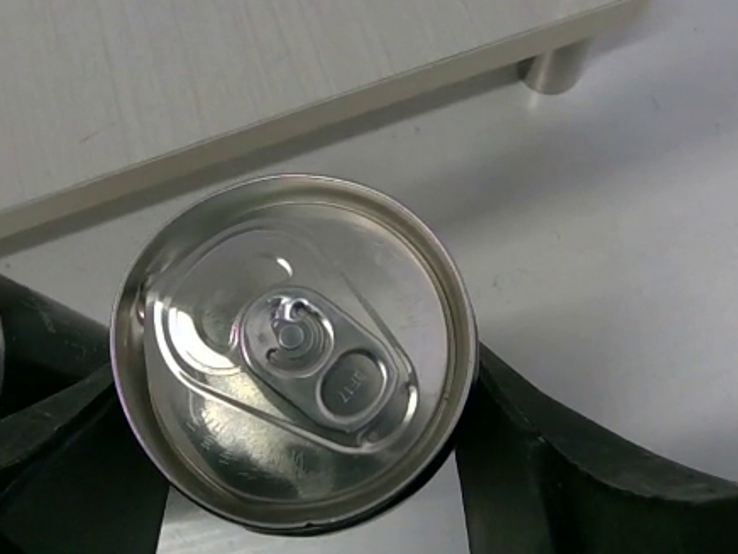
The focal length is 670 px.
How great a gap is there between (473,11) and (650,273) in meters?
0.12

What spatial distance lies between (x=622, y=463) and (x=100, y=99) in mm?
191

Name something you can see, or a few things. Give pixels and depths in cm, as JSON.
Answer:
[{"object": "dark can", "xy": [293, 348], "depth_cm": 10.3}]

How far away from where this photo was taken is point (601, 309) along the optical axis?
248mm

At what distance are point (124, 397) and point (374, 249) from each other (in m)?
0.05

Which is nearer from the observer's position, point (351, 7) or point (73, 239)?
point (351, 7)

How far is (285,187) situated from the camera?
0.11 m

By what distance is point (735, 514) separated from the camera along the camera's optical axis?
0.143 ft

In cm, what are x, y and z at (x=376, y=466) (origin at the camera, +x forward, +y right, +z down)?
(10.1, 0.1, 2.8)

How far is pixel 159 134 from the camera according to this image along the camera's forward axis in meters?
0.20

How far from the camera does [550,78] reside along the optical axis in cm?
26.1

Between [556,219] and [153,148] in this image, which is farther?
[556,219]

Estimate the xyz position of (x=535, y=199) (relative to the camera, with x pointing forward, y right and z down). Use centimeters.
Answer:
(26.0, 6.4, -3.0)

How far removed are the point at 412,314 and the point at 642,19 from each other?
22.8 cm

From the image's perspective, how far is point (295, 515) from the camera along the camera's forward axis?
0.10 metres

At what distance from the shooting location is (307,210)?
0.11 meters

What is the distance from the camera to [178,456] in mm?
101

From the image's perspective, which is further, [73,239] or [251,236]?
[73,239]
